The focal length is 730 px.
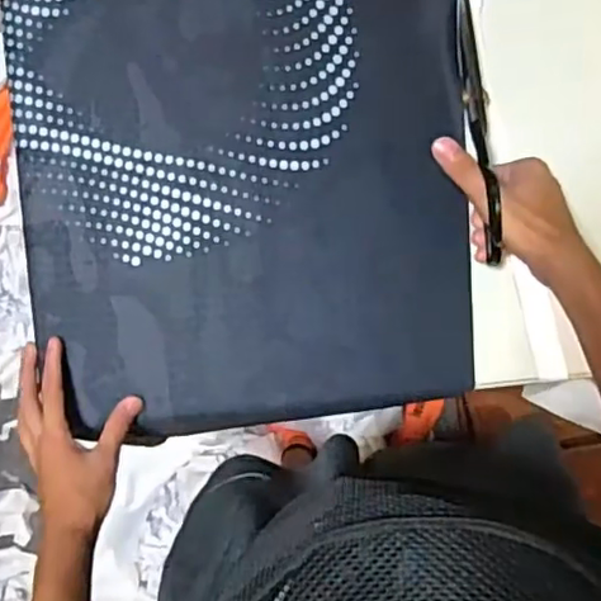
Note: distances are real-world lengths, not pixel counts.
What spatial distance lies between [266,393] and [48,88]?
1.047 feet

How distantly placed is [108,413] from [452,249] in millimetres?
314

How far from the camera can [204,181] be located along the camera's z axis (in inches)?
24.01

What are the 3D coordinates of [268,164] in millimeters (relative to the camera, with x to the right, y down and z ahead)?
(-28, -116, 607)

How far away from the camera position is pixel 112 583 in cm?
135.7

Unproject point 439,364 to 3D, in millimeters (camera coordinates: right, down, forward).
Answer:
(111, 50, 608)

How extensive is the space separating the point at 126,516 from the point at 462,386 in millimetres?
946

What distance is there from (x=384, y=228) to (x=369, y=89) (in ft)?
0.39

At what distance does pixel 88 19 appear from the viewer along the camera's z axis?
60.7 centimetres

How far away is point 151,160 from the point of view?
0.61 m

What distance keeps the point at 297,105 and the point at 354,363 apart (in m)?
0.22

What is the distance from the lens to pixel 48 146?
606 mm

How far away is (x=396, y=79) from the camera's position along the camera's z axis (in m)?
0.60

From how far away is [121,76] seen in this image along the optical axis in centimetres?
60.8

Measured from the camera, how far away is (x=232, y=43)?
23.86 inches

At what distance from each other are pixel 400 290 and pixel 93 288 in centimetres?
25.8

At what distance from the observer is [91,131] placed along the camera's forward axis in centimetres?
61.0

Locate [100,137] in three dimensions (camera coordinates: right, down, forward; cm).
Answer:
(-17.2, -14.0, 61.0)
